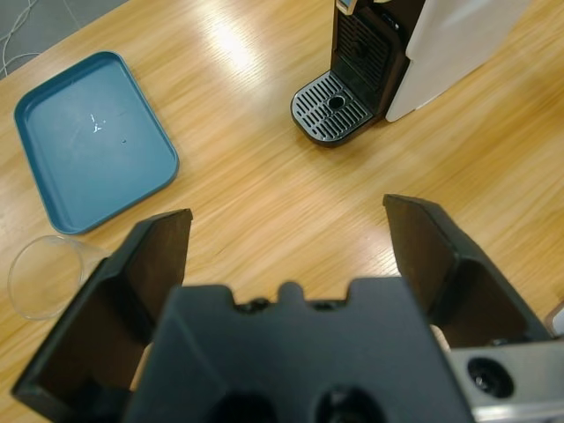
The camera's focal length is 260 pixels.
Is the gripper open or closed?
The gripper is open, with a wide gap between its two fingers.

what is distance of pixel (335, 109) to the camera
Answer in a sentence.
Its depth is about 308 millimetres.

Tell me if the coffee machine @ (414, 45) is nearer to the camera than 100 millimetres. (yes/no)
No.

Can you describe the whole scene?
A dark gripper reaches over a light wooden table. A blue tray with rounded corners is on the left with a clear cup near it, and a dark machine with a slotted drip tray and a pale side panel stands at the top right.

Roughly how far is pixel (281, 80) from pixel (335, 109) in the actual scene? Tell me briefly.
Roughly 94 millimetres.

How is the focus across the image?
Table fairly sharp, nearby gripper blurry

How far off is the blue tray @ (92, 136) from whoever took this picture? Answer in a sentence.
It's roughly 340 millimetres from the lens.

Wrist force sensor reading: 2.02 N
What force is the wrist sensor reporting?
2.02 N

